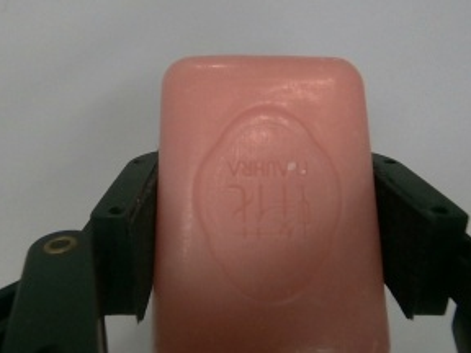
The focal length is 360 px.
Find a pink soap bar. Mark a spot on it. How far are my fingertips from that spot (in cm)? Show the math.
Where the fingertips would meet: at (252, 180), depth ≈ 11.4 cm
Pink soap bar: at (269, 283), depth ≈ 7.5 cm
Ahead = object depth - fingertip depth = 7.5 - 11.4 = -3.9 cm
Right of the fingertips ≈ 0.0 cm
Down from the fingertips ≈ 1.9 cm
Distance = √(ahead² + right² + down²) = √((-3.9)² + 0.0² + 1.9²) = 4.3 cm
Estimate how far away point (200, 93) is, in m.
0.084
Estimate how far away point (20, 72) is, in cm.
16.0
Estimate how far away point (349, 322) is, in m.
0.074
